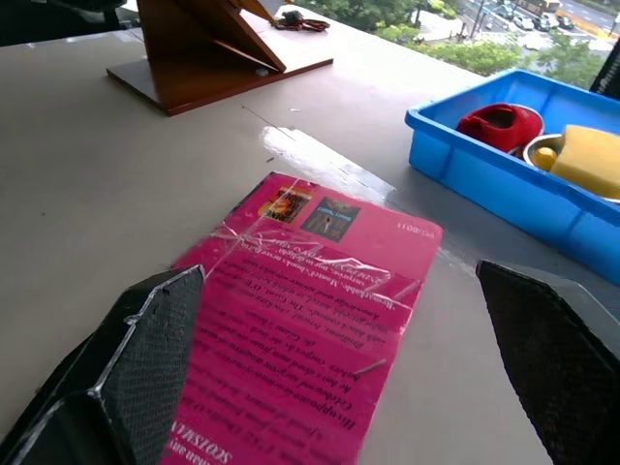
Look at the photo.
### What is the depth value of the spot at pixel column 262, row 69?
52.7 cm

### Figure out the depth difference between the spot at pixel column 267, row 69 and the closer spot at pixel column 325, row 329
34.6 cm

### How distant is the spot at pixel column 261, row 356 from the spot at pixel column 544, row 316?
13.6 cm

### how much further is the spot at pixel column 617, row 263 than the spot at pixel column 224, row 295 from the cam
6.7 cm

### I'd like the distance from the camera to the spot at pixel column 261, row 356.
18.2 cm

